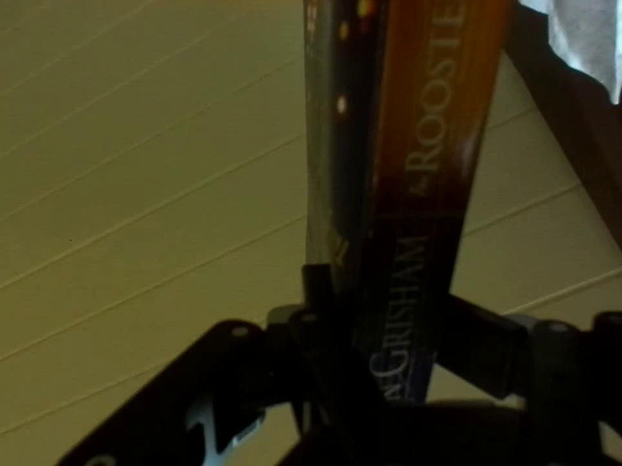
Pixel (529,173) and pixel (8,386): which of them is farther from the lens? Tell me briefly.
Pixel (8,386) sits farther back.
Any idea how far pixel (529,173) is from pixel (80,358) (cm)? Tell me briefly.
Estimated: 48.7 cm.
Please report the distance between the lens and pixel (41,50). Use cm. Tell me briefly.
That's 52.4 cm.
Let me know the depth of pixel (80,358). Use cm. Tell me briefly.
Pixel (80,358) sits about 49.9 cm away.
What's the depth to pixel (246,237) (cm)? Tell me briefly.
Roughly 47.9 cm from the viewpoint.
